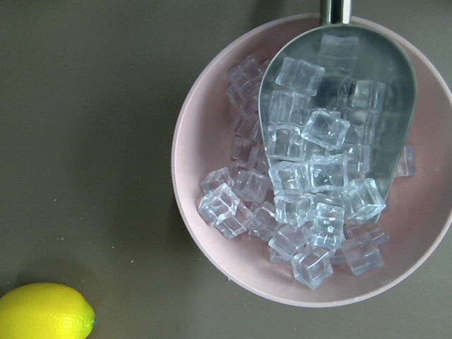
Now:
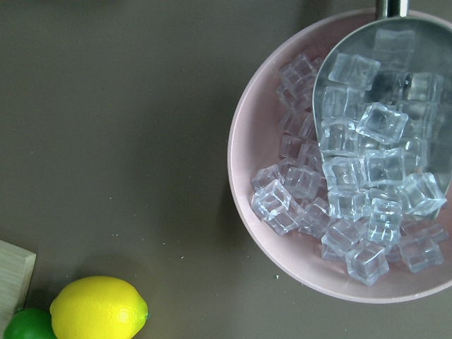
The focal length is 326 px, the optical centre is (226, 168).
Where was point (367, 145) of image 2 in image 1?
[314, 149]
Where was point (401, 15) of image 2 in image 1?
[344, 22]
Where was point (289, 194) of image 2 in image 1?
[237, 198]
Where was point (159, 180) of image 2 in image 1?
[108, 181]
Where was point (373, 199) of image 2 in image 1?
[318, 204]
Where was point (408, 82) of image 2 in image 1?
[352, 88]
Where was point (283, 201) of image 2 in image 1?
[230, 206]
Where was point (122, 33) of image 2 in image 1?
[66, 25]
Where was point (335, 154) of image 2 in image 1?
[282, 158]
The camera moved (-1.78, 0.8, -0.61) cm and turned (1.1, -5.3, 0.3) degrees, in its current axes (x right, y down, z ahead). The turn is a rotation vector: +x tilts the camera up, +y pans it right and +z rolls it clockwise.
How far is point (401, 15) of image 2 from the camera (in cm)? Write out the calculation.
In image 1: (344, 22)
Lens distortion: small
With the camera's turn undone = (344, 22) rotated by (-1.1, 5.3, -0.3) degrees = (377, 23)
Parallax in x = 377 - 401 = -24 px
Pixels from centre = 377 - 226 = 151 px
Depth = (focal length × move right - pixels from centre × move ahead) / parallax = (326 × (-1.78) - 151 × (-0.61)) / (-24) = (-580.28 - (-92.11)) / (-24) = -488.17 / (-24) = 20.3 cm
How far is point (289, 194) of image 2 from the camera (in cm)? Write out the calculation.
In image 1: (237, 198)
Lens distortion: small
With the camera's turn undone = (237, 198) rotated by (-1.1, 5.3, -0.3) degrees = (268, 204)
Parallax in x = 268 - 289 = -21 px
Pixels from centre = 268 - 226 = 42 px
Depth = (focal length × move right - pixels from centre × move ahead) / parallax = (326 × (-1.78) - 42 × (-0.61)) / (-21) = (-580.28 - (-25.62)) / (-21) = -554.66 / (-21) = 26.4 cm
